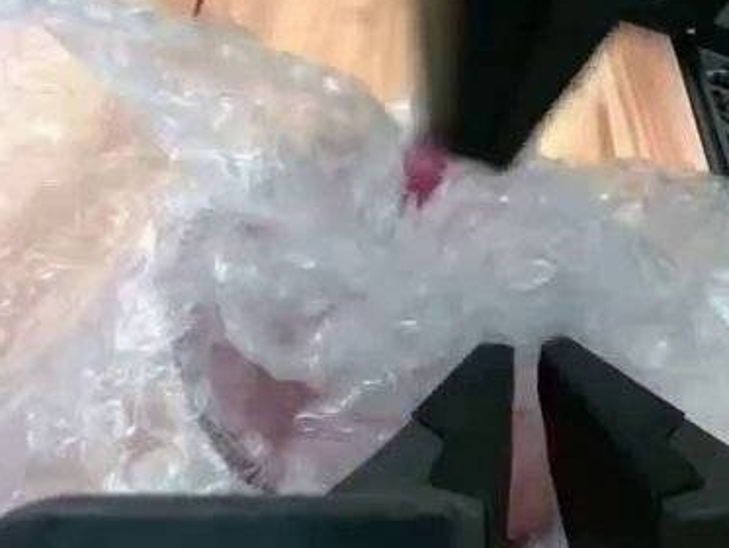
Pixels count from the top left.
From where this photo was taken, how far away is the surface at (698,155)? Answer in centimetres.
Answer:
From where the picture was taken, the surface at (698,155) is about 32.4 cm away.
By what amount is the surface at (569,370) deeper than the surface at (661,466)? Answer in centimetres.
Answer:
Measured from the camera, the surface at (569,370) sits behind the surface at (661,466) by 2.7 cm.
Can you tell how far the surface at (694,51) is from the camera? Answer in centimetres.
Answer:
Measured from the camera, the surface at (694,51) is 38.3 cm away.
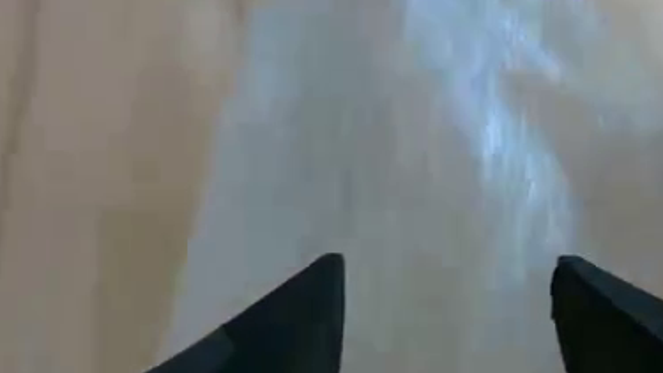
From where this photo was taken, how far away is the surface at (50,76)? Answer in centimetres.
Answer:
From where the picture was taken, the surface at (50,76) is about 23.2 cm away.
Can you tell how far the surface at (151,170) is from the camera? Answer in centimetres.
Answer:
Measured from the camera, the surface at (151,170) is 21.9 cm away.
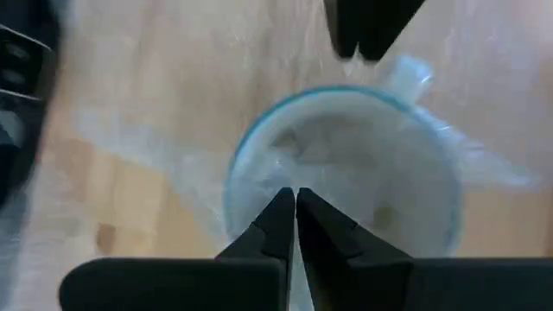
From where this photo was taken, how far away is the surface at (45,42)? Answer in centimetres.
Answer:
From where the picture was taken, the surface at (45,42) is about 17.7 cm away.
Can you tell how far the surface at (507,115) is from the camera? Answer in centimetres.
Answer:
Measured from the camera, the surface at (507,115) is 16.3 cm away.
